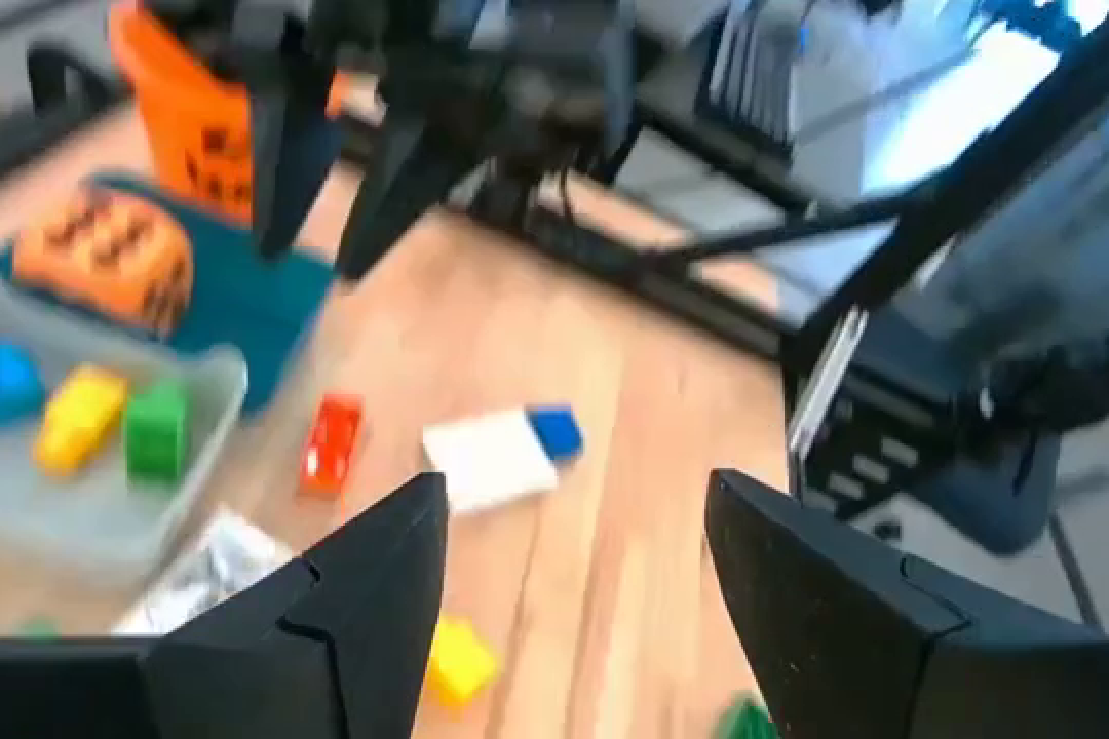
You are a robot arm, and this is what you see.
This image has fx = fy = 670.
Tell me if the smaller green brick near [157, 430] would slide into a 2 inches opening without touching the sides.
yes
Check the length of the yellow brick near [87, 403]. [inches] Roughly is fine.
3 inches
